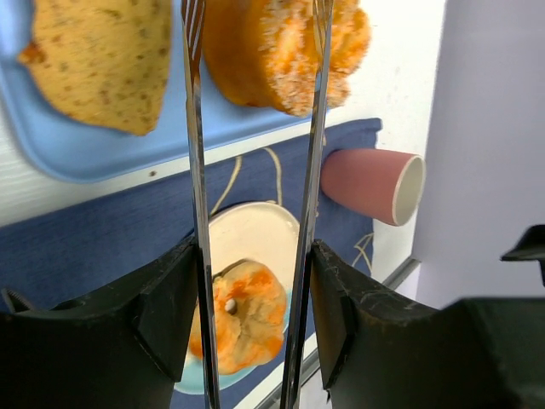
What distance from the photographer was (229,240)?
319 millimetres

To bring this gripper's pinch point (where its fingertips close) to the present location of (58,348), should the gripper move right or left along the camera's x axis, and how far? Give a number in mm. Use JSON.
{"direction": "left", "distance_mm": 26}

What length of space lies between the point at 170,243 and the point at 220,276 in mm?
66

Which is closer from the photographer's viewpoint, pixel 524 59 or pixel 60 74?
pixel 60 74

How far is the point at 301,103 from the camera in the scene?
241 mm

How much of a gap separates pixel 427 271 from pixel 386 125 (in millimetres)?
478

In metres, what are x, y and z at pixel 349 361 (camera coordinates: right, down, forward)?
(0.019, 0.035, 0.076)

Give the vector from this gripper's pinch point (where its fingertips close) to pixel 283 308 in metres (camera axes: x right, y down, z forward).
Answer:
(0.023, 0.085, 0.188)

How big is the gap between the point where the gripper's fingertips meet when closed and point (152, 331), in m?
0.071

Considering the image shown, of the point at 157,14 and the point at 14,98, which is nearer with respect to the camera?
the point at 14,98

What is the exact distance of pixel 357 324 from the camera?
6.9cm

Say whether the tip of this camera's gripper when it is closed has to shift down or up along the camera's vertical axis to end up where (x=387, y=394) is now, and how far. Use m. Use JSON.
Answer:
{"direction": "down", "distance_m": 0.017}

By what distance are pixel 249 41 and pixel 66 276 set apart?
0.642ft

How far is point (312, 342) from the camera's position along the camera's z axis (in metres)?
0.518

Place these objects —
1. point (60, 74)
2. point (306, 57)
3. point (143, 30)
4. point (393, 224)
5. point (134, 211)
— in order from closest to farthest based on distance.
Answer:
1. point (60, 74)
2. point (143, 30)
3. point (306, 57)
4. point (134, 211)
5. point (393, 224)

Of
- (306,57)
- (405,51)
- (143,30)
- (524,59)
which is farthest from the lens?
(524,59)

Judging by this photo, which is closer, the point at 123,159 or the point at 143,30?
the point at 143,30

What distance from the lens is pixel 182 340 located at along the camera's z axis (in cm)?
11.4

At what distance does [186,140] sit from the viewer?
26.2 centimetres

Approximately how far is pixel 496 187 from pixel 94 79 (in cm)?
72.6

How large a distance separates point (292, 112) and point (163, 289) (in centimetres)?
18.3

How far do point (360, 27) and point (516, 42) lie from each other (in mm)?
486

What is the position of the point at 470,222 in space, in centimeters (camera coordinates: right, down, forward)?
(43.9, 3.2, 71.2)

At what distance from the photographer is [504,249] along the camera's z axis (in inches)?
26.99

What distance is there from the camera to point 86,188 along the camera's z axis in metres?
0.219

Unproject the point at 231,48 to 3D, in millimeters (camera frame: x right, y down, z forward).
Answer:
(-24, -109, 228)

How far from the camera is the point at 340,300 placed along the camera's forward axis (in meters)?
0.082
